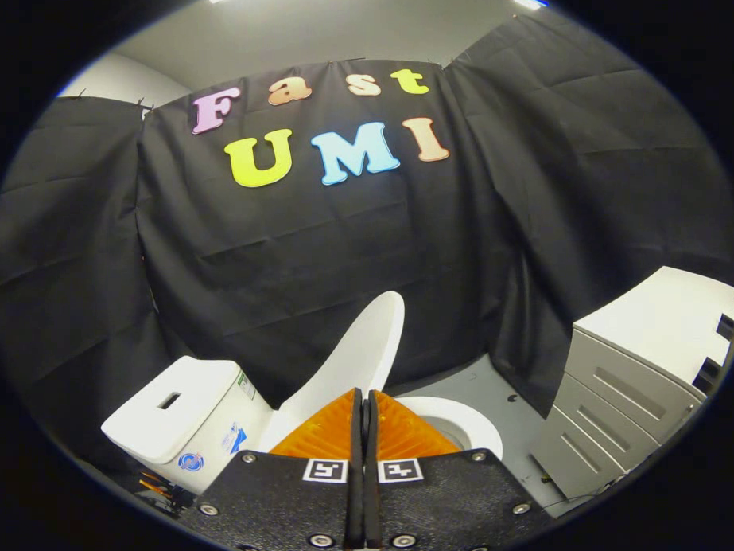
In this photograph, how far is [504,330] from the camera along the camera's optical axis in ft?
3.511

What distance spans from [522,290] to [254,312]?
3.766 feet

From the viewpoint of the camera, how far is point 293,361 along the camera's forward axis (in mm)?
1070

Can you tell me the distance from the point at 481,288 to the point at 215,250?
1243 millimetres

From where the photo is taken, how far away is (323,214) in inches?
42.61

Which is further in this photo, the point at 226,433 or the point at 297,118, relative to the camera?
the point at 297,118

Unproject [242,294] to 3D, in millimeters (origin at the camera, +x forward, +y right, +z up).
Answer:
(1014, -525, -88)

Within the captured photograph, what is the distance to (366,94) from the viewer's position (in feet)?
3.568

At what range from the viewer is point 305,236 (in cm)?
106.9

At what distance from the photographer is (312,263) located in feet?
3.513

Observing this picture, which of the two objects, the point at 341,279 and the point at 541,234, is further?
the point at 341,279

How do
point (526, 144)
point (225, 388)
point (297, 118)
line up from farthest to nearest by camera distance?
point (297, 118), point (526, 144), point (225, 388)

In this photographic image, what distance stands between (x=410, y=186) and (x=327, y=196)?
1.245ft

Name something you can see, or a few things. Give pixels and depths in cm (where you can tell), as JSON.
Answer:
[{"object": "cistern", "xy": [180, 419], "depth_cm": 26.5}, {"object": "toilet lid", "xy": [355, 359]}, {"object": "grey drawer cabinet", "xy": [617, 407]}, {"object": "white seat ring", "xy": [462, 419]}]

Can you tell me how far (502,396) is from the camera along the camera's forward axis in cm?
83.3

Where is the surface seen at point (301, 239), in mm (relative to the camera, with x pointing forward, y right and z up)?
(1067, -275, 176)

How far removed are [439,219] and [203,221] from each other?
106.1 cm

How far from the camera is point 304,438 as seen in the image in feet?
0.275
